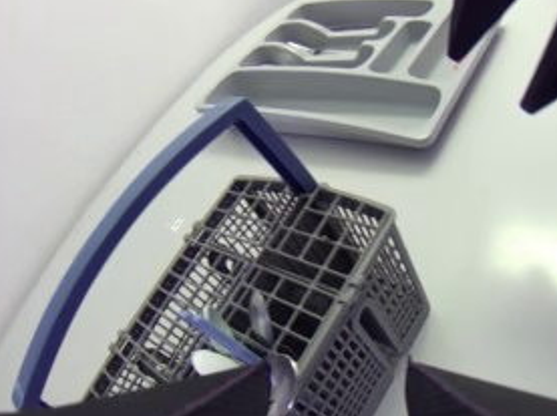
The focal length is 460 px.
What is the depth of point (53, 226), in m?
0.653
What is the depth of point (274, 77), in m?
0.588
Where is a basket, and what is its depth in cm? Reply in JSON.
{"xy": [292, 240], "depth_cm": 28.9}
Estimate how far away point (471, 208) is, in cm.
39.8
